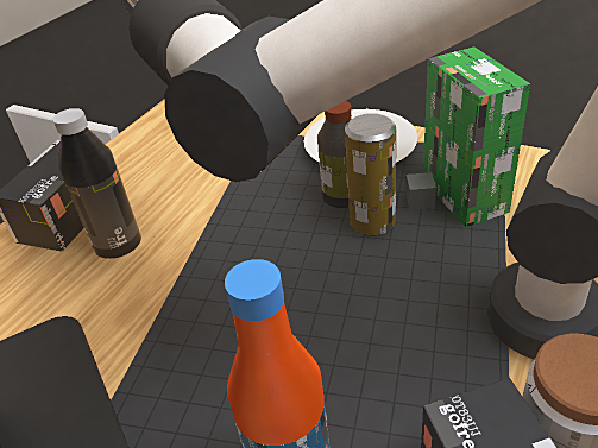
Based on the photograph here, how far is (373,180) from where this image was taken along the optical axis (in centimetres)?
62.7

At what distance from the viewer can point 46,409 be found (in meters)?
0.54

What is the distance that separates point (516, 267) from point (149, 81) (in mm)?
2395

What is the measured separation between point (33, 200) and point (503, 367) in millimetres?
522

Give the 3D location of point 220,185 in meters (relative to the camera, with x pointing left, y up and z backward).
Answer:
(0.102, 0.050, -0.788)

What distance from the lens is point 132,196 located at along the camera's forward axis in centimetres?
78.9

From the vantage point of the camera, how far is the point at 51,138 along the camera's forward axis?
2.05m

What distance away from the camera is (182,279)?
26.01 inches

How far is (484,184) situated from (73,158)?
432 millimetres

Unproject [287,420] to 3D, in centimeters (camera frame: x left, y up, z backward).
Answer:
(0.7, -11.6, -36.0)

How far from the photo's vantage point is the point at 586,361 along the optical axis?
0.42m

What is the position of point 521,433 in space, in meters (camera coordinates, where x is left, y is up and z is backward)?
(-0.150, -0.141, -0.403)

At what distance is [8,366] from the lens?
1.906 feet

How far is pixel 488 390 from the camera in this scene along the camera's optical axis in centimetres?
43.0

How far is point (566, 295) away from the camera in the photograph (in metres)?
0.50
